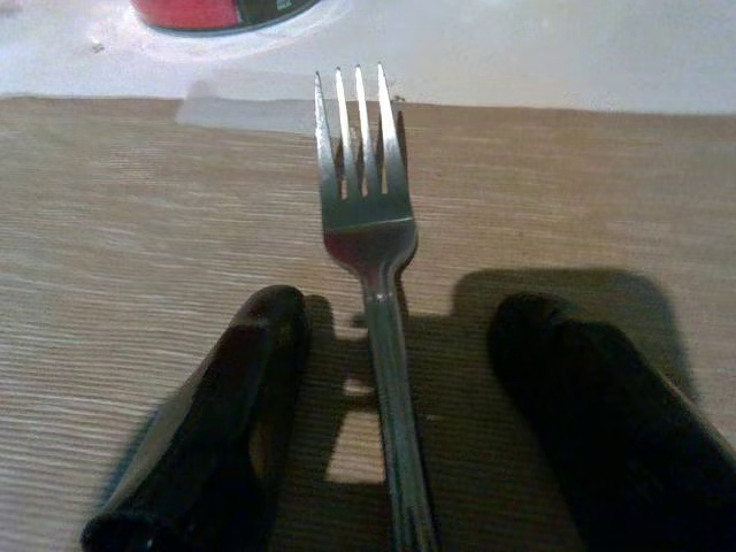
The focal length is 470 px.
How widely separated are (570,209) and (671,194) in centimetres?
2.8

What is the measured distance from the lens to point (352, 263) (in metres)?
0.12

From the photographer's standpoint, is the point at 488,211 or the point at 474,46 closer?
the point at 488,211

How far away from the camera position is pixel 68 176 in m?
0.15

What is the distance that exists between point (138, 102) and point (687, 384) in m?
0.20

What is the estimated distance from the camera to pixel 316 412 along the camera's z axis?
0.10 meters

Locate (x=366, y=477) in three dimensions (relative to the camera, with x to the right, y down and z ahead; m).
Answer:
(0.000, 0.040, 0.088)

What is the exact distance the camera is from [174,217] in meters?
0.14

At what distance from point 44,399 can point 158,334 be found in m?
0.03

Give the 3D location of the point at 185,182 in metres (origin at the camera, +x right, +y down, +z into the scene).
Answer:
(-0.059, -0.028, 0.148)

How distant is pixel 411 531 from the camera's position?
8.0 centimetres

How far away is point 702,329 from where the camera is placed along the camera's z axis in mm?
101

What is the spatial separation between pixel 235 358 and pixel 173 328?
4.5 centimetres

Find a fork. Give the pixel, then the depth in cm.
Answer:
[372,248], 12.3 cm

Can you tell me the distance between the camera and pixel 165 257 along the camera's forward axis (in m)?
0.13

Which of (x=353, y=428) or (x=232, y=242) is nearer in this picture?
(x=353, y=428)

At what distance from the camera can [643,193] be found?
0.420 ft

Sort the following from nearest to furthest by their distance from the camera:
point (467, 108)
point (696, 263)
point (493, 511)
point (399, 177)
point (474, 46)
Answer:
point (493, 511), point (696, 263), point (399, 177), point (467, 108), point (474, 46)
